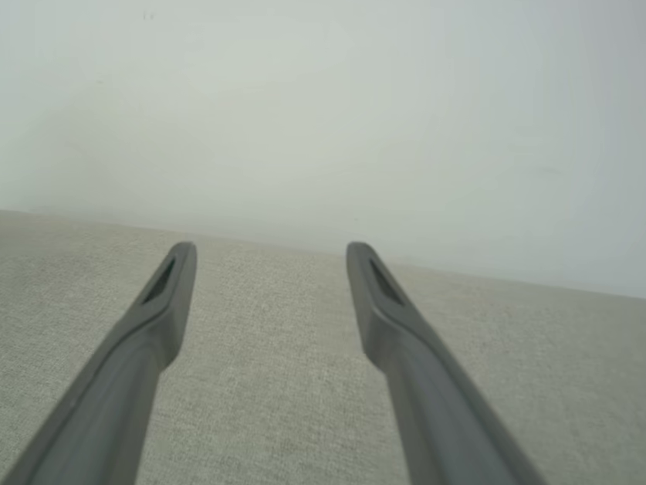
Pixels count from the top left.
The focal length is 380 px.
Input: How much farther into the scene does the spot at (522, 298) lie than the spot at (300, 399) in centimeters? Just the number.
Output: 13
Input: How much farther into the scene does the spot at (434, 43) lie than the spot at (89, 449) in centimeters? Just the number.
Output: 41
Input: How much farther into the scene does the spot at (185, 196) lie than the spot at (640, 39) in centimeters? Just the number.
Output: 18
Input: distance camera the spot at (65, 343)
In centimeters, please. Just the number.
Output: 27
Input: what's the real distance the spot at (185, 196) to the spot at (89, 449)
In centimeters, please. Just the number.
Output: 60
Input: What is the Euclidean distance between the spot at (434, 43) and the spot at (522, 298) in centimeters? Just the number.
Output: 30
